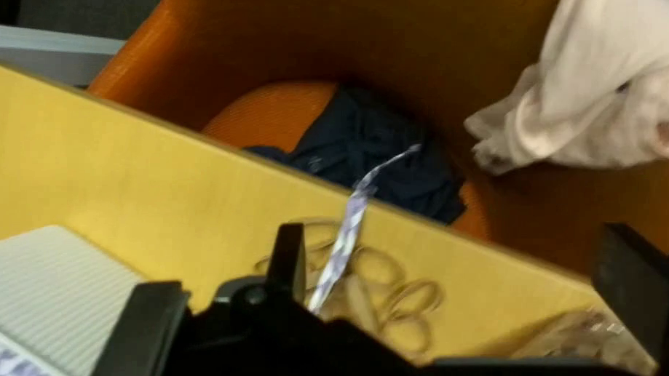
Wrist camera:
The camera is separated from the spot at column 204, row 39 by 23.1 inches.
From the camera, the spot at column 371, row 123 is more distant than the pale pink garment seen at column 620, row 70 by 13.3 inches.
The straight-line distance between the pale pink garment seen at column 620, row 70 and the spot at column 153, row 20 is 17.8 inches.
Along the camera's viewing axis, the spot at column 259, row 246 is 18.9 inches out.
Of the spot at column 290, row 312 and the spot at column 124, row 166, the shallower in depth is the spot at column 290, row 312.
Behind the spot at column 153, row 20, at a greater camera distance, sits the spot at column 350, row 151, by 5.0 inches.
